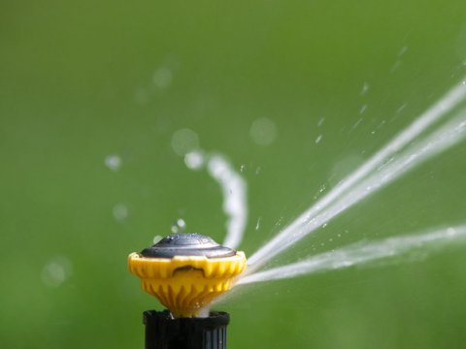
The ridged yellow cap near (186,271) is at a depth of 31 centimetres.
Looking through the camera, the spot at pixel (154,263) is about 31 centimetres away.
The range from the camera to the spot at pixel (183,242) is 32 centimetres.
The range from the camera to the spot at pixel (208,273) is 31 centimetres.
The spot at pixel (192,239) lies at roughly 33 centimetres from the camera.
